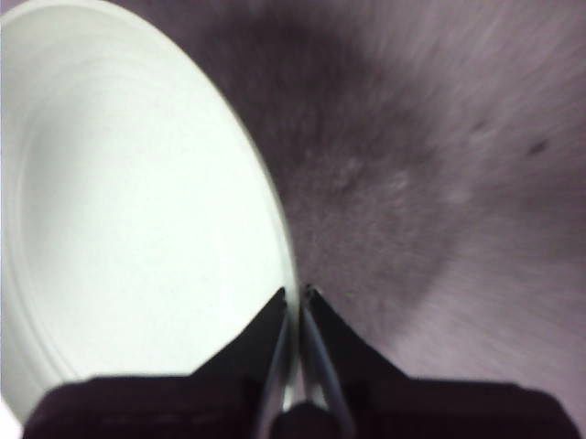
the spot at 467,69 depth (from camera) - 174 millimeters
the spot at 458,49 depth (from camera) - 174 millimeters
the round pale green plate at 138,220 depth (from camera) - 176 millimeters
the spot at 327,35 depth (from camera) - 195 millimeters
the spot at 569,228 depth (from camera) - 163 millimeters
